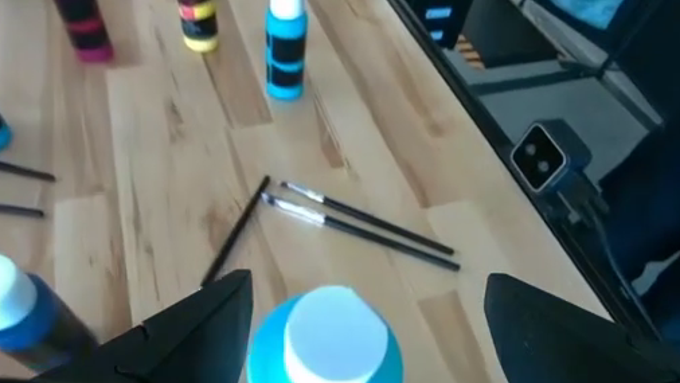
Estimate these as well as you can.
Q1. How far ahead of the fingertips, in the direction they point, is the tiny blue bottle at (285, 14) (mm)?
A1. 276 millimetres.

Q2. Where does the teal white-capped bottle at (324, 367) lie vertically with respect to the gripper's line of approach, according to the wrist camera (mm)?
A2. About 16 millimetres down.

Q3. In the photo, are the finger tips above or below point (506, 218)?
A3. The finger tips appear below point (506, 218) in the photo.

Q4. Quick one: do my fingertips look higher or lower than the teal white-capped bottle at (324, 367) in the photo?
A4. The fingertips are higher in the photo.

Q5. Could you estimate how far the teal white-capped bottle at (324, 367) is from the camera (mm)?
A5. The depth is 110 millimetres.

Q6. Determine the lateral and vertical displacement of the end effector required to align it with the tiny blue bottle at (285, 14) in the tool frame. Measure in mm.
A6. Go 47 millimetres to the left and 94 millimetres up.

